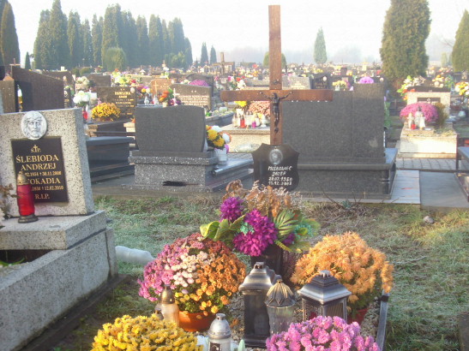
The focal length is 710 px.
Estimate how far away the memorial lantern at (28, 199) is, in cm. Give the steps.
Edge pixels: (22, 171), (26, 223)
True span ≈ 33.6 cm
Span in the image = sqrt((26 - 22)^2 + (223 - 171)^2) = 52 px
Depth = focal length * true span / span in the image = 710 * 33.6 / 52 = 458.8 cm
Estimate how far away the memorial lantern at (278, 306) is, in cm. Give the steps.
Edge pixels: (277, 279), (286, 330)
True span ≈ 23.3 cm
Span in the image = sqrt((286 - 277)^2 + (330 - 279)^2) = 52 px
Depth = focal length * true span / span in the image = 710 * 23.3 / 52 = 318.1 cm
